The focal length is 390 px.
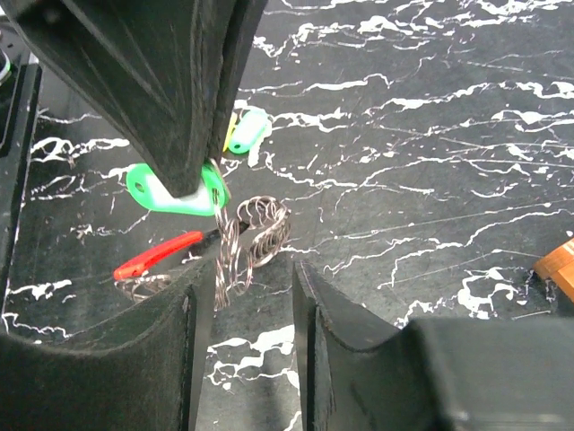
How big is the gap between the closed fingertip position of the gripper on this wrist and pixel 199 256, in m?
0.140

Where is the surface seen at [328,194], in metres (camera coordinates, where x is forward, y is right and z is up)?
(0.311, 0.033, 0.017)

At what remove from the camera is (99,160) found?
0.324 m

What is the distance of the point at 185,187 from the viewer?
14.8 centimetres

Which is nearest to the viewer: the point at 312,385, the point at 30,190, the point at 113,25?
the point at 312,385

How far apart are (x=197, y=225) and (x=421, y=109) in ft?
0.749

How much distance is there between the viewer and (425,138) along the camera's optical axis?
34.3 cm

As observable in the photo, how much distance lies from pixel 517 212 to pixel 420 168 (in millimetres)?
80

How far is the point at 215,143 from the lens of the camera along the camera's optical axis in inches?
5.63

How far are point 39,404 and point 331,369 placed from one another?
0.043 meters

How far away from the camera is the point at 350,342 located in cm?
6.5

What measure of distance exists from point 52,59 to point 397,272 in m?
0.236

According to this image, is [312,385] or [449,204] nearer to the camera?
[312,385]

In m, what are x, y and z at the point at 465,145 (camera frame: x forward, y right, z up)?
(0.341, 0.154, 0.061)

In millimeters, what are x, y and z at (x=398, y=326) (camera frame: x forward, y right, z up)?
(257, 73, -73)

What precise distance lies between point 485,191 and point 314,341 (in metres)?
0.278

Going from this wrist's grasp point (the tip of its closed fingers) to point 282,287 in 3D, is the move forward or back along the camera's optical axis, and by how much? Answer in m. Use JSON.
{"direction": "forward", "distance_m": 0.120}

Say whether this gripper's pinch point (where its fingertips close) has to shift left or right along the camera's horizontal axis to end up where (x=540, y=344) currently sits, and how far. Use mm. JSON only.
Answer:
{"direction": "right", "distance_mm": 35}

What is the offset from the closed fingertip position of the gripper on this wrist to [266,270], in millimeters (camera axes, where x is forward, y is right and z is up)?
(126, -1, -20)

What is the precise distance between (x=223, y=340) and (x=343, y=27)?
353 mm

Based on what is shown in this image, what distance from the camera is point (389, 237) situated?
291mm

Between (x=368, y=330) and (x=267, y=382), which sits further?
(x=267, y=382)

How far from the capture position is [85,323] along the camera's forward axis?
9.90 inches

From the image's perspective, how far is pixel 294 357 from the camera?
244 millimetres

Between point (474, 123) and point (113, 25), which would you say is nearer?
point (113, 25)

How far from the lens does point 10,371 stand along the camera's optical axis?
36 mm

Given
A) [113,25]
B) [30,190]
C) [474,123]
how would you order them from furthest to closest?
[474,123]
[30,190]
[113,25]
